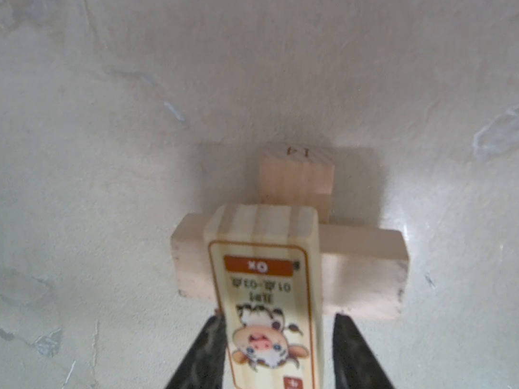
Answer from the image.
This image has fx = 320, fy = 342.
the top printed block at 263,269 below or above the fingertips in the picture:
above
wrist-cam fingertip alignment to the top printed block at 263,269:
left 0.003 meters; up 0.024 meters
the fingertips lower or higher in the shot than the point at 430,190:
lower
